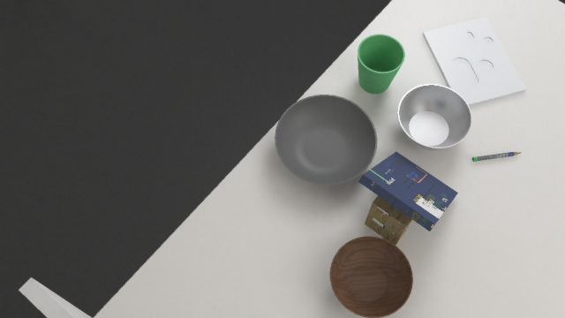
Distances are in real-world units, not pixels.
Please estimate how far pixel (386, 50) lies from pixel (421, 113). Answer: 13.3 centimeters
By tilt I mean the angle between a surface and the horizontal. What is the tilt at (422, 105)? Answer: 48°
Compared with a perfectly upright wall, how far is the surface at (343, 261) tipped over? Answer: 41°
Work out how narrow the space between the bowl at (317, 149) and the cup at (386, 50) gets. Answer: 5.1 centimeters
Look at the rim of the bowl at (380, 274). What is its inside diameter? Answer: 12.6 centimeters
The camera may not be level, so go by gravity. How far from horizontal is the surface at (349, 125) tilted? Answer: 34°
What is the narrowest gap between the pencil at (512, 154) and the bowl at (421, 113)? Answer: 4.2 centimeters
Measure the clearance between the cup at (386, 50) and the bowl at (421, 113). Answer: 3.8 centimeters
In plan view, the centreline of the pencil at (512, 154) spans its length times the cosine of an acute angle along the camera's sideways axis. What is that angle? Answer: 8°
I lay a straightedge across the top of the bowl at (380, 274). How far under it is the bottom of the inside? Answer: 4.3 centimeters
